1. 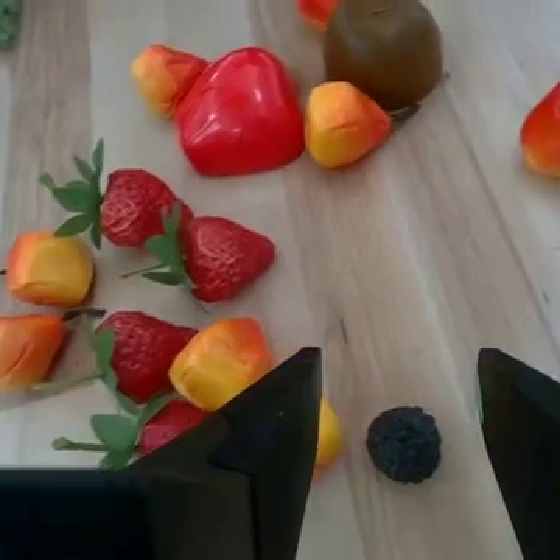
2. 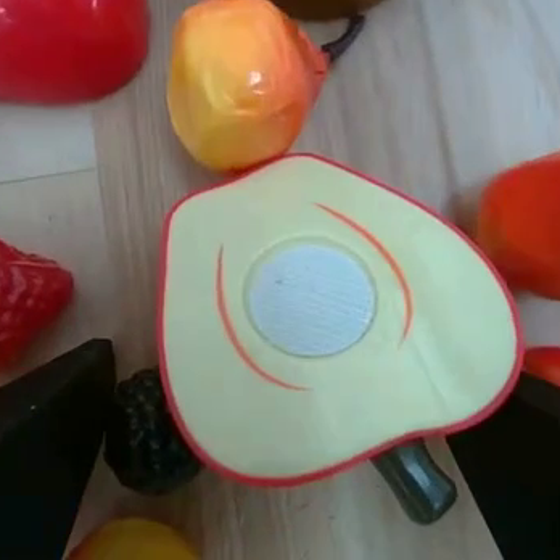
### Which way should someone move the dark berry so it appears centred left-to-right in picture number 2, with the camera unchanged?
right

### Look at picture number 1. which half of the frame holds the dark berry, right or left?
right

